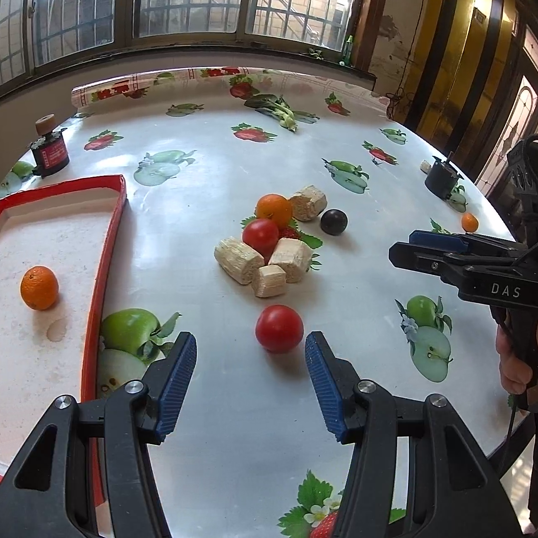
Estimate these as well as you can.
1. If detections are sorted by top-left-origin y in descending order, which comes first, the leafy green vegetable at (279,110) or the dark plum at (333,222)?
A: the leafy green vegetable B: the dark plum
B
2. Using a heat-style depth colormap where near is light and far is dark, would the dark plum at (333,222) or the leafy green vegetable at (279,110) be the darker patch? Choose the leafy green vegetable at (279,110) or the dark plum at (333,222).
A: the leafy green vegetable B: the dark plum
A
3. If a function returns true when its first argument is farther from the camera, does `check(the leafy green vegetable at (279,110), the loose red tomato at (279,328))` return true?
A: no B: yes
B
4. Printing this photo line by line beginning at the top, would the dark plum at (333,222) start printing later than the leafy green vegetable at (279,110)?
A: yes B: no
A
